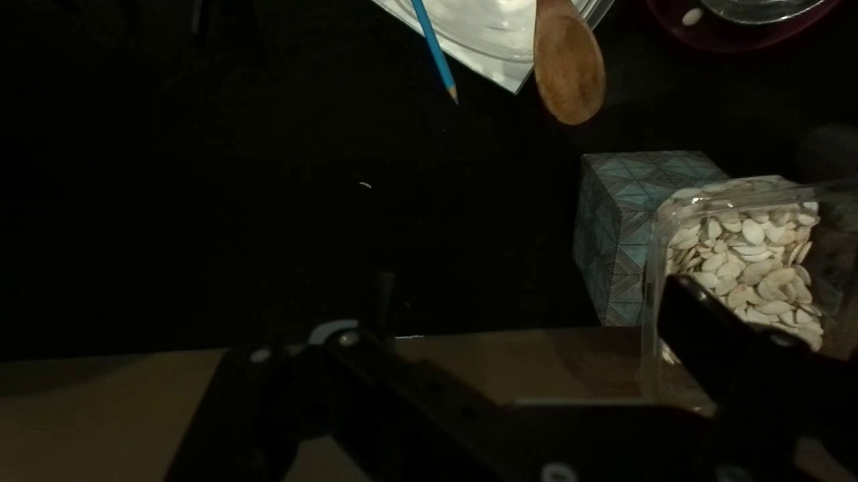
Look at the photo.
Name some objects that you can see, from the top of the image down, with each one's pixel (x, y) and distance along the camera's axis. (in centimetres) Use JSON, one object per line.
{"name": "dark red plate", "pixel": [713, 33], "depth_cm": 41.8}
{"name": "blue pencil", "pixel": [430, 35], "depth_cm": 34.7}
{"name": "wooden spoon", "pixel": [570, 72], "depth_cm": 35.3}
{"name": "blue patterned tissue box", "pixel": [620, 193], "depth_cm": 40.2}
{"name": "pumpkin seed", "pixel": [752, 231], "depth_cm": 34.2}
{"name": "pumpkin seed", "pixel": [714, 262], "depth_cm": 36.6}
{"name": "pumpkin seed", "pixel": [728, 270], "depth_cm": 36.4}
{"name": "pumpkin seed", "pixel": [779, 277], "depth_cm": 34.9}
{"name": "pumpkin seed", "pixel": [768, 292], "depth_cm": 35.3}
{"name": "pumpkin seed", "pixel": [776, 307], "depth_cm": 35.6}

